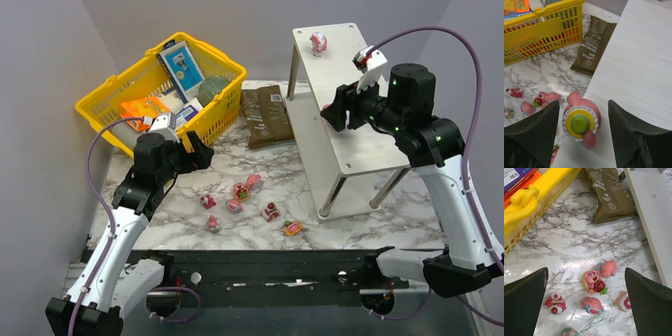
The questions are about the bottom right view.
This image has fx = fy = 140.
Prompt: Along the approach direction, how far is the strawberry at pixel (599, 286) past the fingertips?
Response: around 7.4 centimeters

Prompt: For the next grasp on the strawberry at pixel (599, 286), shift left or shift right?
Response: right

